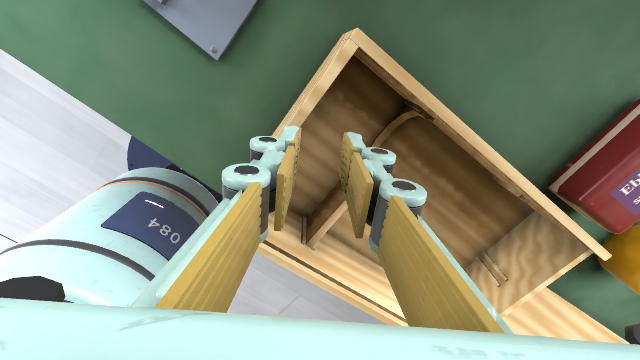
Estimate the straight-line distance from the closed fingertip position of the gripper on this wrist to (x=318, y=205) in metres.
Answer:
0.185

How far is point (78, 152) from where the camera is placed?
1.169 metres

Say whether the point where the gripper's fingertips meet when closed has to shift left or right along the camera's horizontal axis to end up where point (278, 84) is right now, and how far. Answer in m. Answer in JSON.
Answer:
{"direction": "left", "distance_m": 0.047}

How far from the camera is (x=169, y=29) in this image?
295mm

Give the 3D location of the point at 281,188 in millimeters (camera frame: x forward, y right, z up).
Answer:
(133, -18, -4)

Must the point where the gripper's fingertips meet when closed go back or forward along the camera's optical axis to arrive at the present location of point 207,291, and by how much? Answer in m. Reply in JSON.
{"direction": "back", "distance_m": 0.125}

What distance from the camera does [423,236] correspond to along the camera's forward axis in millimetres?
95

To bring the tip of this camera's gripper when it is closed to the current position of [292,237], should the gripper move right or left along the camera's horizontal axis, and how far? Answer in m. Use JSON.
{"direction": "left", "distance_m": 0.033}

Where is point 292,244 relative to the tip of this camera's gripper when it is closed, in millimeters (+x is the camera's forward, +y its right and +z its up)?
(125, -32, -87)

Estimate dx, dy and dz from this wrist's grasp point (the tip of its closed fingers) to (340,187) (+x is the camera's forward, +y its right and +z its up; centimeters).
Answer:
(14.8, 2.5, -2.3)

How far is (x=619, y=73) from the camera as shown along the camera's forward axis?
327 millimetres

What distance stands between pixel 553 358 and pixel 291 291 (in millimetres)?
1604

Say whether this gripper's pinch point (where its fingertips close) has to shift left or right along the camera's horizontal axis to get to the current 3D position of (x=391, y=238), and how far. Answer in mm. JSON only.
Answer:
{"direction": "right", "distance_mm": 29}

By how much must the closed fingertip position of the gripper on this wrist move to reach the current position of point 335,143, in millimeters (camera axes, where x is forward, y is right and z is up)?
(146, 18, 30)

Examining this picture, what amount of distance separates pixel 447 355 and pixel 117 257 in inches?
18.81

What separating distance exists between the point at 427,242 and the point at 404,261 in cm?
1.6

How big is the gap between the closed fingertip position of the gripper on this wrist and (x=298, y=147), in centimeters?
1.8

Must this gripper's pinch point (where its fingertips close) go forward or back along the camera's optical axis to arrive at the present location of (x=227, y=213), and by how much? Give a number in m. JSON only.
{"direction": "back", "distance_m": 0.106}

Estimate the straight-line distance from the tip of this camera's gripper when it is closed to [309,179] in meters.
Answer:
0.166

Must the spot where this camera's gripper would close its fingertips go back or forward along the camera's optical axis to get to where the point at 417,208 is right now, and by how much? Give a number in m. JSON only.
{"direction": "back", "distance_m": 0.076}
